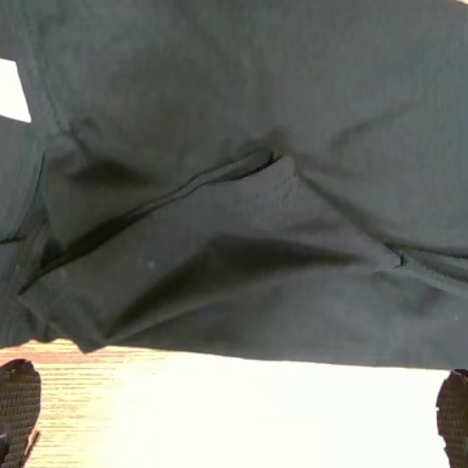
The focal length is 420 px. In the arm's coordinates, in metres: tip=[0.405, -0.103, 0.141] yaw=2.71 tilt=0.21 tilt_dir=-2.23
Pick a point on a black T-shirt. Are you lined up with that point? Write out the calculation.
Black T-shirt: pixel (323, 181)
Where the gripper would land: (228, 228)
Offset right in the image: about 0.052 m
Offset up in the image: about 0.027 m
Image right, in the arm's axes = (cos(yaw), sin(yaw)) = (cos(2.71), sin(2.71)) = (-0.908, 0.418)
Image up, in the arm's axes = (-sin(yaw), cos(yaw)) = (-0.418, -0.908)
Move = offset right * image right + offset up * image up = 0.052 * (-0.908, 0.418) + 0.027 * (-0.418, -0.908) = (-0.059, -0.003) m
Goal = tip + move = (0.405, -0.103) + (-0.059, -0.003) = (0.346, -0.106) m
Distance to move = sqrt((-0.059)^2 + (-0.003)^2) = 0.059 m
Lined up (within 0.02 m)? 0.059 >= 0.02, so no
